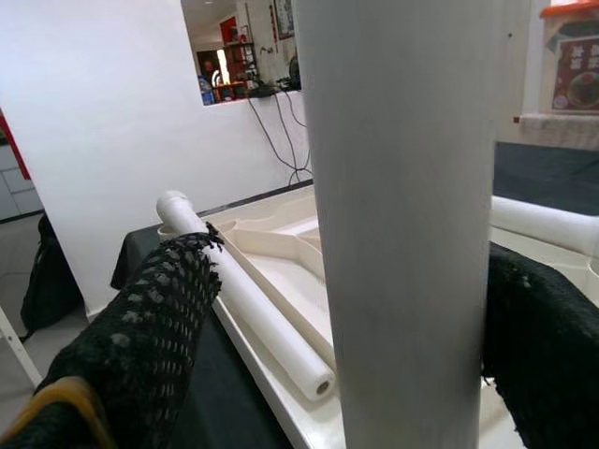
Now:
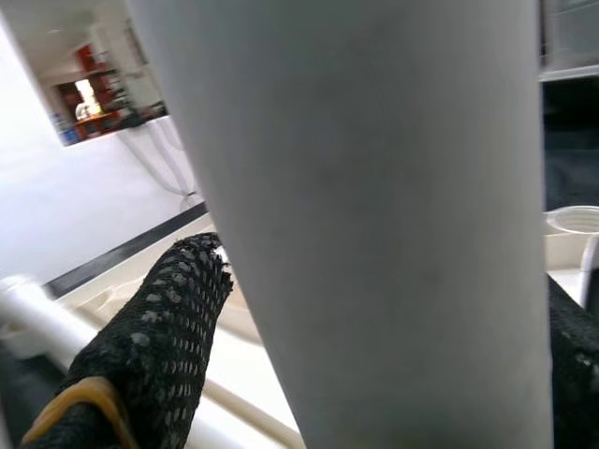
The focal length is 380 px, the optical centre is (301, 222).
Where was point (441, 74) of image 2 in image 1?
out of view
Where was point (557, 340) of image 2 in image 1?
on the gripper
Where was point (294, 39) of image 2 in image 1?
out of view
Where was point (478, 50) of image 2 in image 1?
out of view
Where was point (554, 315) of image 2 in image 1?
on the gripper
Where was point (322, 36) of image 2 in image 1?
out of view
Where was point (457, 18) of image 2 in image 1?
out of view
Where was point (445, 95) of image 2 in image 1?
out of view
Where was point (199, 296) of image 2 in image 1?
on the gripper
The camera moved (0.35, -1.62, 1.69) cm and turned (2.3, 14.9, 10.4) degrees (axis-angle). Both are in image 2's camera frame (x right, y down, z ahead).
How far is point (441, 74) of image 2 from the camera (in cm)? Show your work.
Same point in image 1: out of view, so can't triangulate
Estimated depth: about 4.0 cm
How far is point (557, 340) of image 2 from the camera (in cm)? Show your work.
Same point in image 1: it moves with the camera, so can't triangulate
Estimated depth: about 6.2 cm
